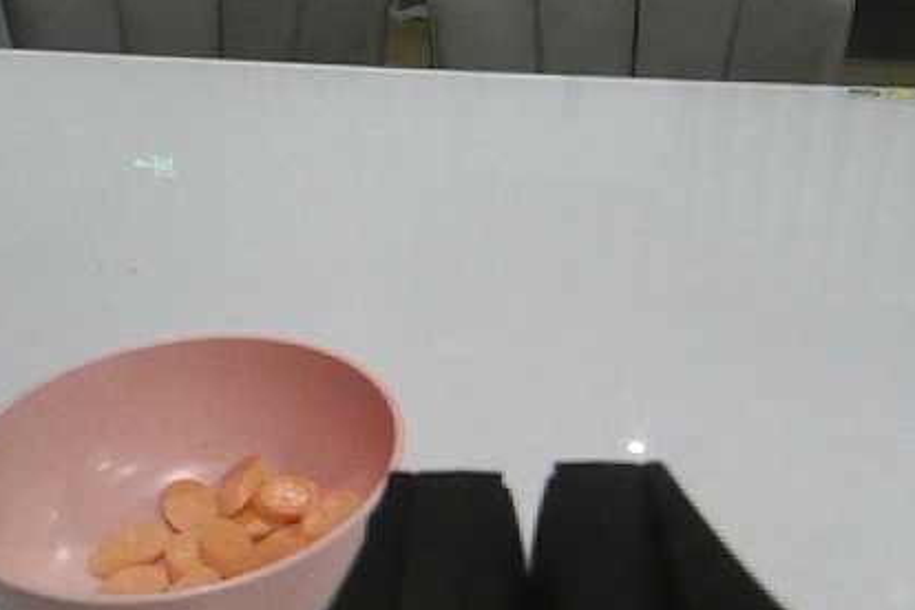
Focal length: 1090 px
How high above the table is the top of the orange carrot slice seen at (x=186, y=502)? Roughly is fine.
17 mm
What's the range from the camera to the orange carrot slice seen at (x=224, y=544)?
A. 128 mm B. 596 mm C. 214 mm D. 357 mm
D.
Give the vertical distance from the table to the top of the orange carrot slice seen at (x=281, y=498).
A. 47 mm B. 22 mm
B.
